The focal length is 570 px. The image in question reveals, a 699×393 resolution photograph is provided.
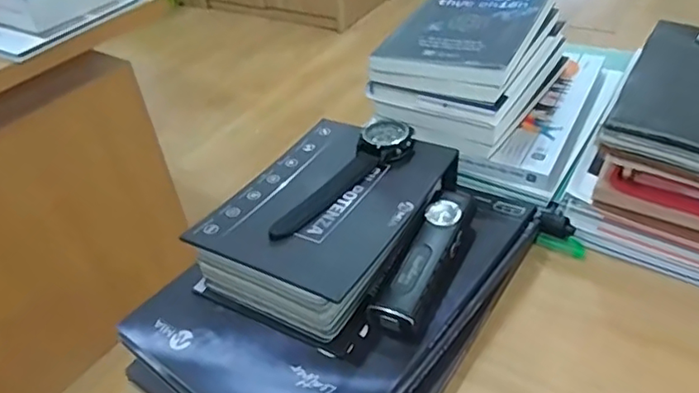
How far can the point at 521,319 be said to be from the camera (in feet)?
1.54

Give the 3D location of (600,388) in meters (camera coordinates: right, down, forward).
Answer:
(0.178, 0.137, 0.418)

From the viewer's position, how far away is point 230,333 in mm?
429

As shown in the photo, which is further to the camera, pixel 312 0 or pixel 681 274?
pixel 312 0

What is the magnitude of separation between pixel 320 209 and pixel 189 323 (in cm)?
13.3

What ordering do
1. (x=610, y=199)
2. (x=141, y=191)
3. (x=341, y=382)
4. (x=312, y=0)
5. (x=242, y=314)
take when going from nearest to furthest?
(x=341, y=382)
(x=242, y=314)
(x=610, y=199)
(x=141, y=191)
(x=312, y=0)

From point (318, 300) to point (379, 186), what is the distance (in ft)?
0.41

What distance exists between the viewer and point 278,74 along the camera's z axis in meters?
2.36

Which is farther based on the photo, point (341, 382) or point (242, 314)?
point (242, 314)

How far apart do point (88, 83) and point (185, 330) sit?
83.0 cm

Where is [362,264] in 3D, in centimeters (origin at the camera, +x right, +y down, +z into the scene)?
(0.8, 4.7, 39.8)

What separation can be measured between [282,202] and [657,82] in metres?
0.34

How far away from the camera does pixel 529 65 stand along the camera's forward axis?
0.56 metres

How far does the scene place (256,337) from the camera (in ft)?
1.38

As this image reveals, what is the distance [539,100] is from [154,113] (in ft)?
6.31

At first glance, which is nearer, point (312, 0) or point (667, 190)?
point (667, 190)

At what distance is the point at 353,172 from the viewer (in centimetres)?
49.0

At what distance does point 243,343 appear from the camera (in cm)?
41.8

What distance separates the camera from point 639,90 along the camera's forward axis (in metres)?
0.49

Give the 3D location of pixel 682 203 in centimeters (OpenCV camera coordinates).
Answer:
(26.5, 0.5, 46.5)

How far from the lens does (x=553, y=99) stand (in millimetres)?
622

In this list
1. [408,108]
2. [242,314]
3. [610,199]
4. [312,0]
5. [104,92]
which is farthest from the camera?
[312,0]

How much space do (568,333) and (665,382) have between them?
0.231 feet
